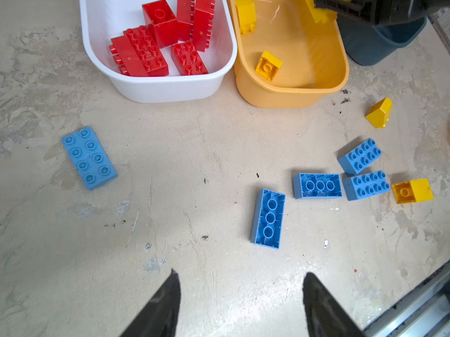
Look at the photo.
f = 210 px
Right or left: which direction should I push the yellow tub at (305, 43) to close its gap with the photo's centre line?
left
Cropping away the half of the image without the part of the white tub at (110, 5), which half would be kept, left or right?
left
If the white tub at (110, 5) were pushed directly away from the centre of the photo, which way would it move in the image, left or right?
left
